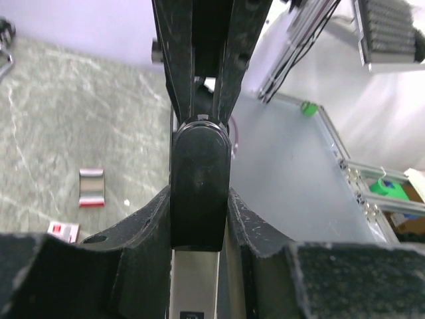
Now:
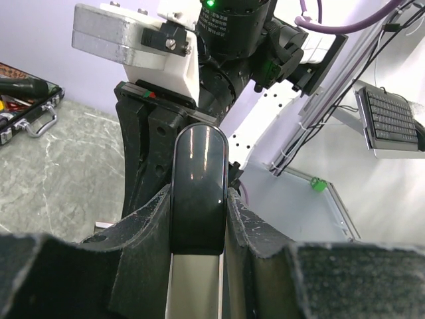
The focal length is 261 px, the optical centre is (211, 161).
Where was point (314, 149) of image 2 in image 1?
[304, 70]
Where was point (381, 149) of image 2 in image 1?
[377, 62]
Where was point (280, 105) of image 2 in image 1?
[267, 21]
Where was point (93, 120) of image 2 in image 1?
[57, 59]
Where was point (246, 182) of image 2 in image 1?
[236, 114]
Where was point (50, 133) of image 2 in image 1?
[9, 79]
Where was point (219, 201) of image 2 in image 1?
moved
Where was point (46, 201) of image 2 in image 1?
[21, 154]
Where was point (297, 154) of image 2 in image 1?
[287, 77]
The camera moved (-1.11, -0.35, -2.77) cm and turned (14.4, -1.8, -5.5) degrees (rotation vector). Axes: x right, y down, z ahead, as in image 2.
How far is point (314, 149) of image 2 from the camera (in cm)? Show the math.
Same point in image 1: (304, 70)
Lens distortion: small
Without the rotation = (304, 70) rotated by (-14.4, 1.8, 5.5) degrees = (314, 147)
Disparity in y = 147 - 149 = -2 px, too small to triangulate
Depth by eye: about 94.9 cm
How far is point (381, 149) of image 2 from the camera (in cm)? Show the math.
Same point in image 1: (377, 62)
Lens distortion: small
Without the rotation = (377, 62) rotated by (-14.4, 1.8, 5.5) degrees = (385, 146)
Disparity in x = 385 - 381 = 4 px, too small to triangulate
Depth by eye: about 58.3 cm
